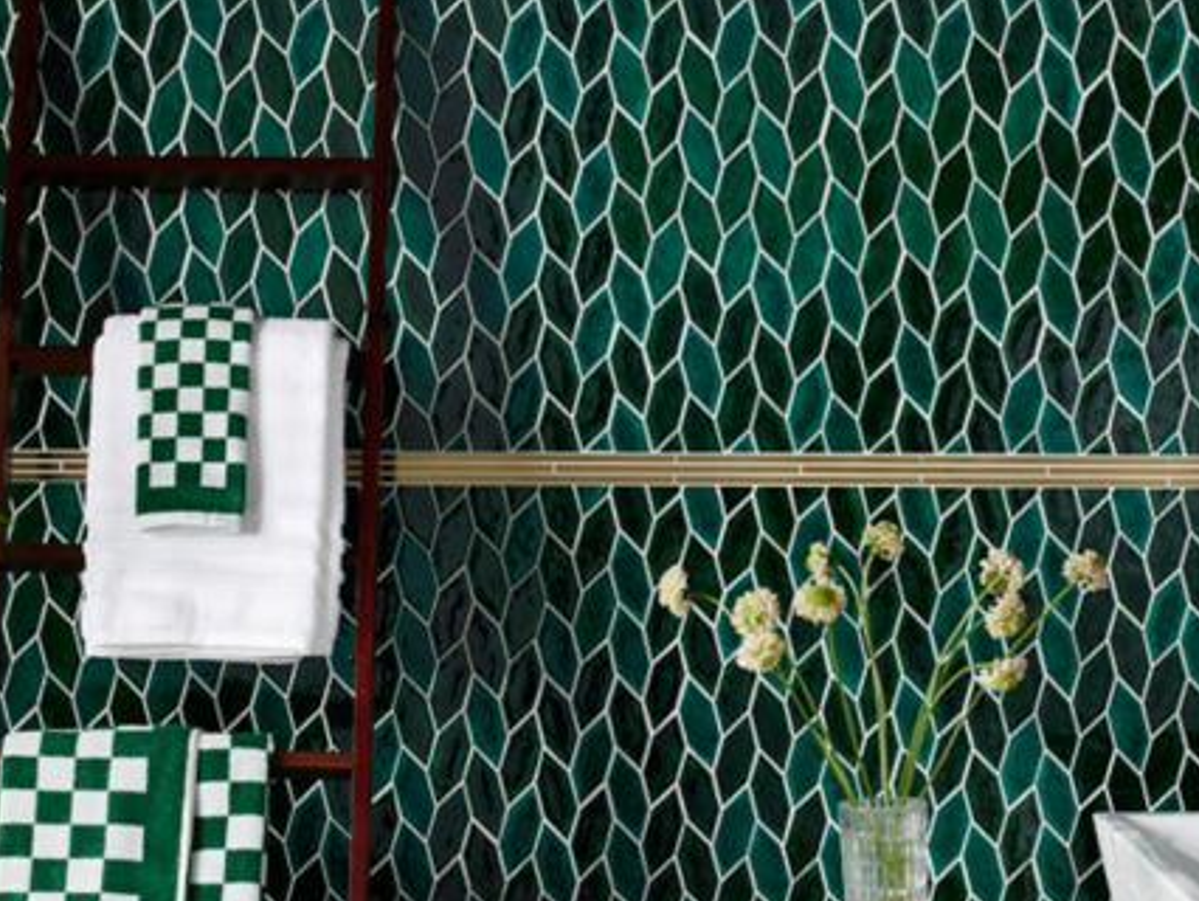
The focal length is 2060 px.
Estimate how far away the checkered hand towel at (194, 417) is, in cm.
319.3
